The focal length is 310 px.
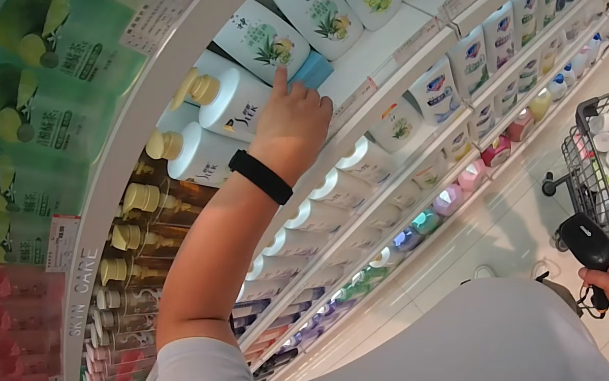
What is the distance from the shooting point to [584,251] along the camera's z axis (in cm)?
30.2

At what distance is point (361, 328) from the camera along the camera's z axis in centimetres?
187.6

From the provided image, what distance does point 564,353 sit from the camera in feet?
0.581

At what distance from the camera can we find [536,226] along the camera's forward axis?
1.009 m

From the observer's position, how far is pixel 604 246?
0.278 metres

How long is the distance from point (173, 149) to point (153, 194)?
0.235ft

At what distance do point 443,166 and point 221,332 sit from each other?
0.799 m

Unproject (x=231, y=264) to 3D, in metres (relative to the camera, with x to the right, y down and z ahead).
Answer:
(-0.074, 0.070, 0.297)

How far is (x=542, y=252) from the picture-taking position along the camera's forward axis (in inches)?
39.03

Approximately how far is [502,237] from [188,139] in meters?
1.218

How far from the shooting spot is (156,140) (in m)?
0.340

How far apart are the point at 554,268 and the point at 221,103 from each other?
4.292 feet

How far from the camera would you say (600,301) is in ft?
0.977

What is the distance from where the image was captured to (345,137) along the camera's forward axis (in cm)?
47.4

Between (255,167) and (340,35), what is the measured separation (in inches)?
10.87

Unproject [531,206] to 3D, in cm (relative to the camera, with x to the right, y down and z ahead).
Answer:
(92.7, 3.9, 103.9)

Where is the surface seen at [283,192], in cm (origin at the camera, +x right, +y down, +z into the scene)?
(-2.2, 0.2, 33.7)
